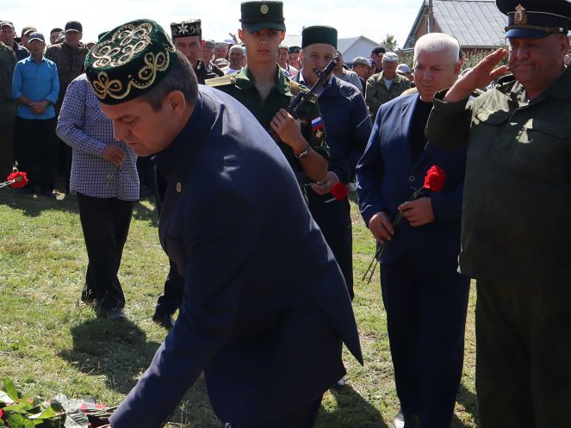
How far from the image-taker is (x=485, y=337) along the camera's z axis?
4.59 meters

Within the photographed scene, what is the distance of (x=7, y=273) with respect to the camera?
8112 mm

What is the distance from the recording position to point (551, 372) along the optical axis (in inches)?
173

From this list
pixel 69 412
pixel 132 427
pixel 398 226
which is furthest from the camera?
pixel 398 226

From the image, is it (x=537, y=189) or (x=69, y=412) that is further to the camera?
(x=537, y=189)

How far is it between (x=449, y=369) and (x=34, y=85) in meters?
8.23

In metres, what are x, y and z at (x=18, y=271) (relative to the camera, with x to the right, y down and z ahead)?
(-2.31, 0.51, 8.20)

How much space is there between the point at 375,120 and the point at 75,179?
237 cm

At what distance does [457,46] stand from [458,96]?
0.80 meters

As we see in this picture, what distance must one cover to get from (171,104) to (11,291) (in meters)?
5.17

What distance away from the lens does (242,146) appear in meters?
2.88

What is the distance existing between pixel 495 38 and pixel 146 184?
40.8 metres

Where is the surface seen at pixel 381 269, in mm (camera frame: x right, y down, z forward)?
(495, 288, 5416)

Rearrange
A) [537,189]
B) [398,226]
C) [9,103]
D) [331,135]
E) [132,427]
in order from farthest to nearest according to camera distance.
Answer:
1. [9,103]
2. [331,135]
3. [398,226]
4. [537,189]
5. [132,427]

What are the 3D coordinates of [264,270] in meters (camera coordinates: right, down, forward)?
(-0.07, 0.17, 2.97)

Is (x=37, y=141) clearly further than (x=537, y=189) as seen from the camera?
Yes

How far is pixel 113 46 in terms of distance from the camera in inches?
112

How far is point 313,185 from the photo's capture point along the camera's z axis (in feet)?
19.0

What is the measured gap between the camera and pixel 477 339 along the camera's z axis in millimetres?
4535

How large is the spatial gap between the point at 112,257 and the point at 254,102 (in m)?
2.01

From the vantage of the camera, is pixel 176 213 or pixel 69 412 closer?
pixel 176 213

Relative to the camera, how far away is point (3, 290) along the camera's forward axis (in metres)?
7.56

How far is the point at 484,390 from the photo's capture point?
461 centimetres
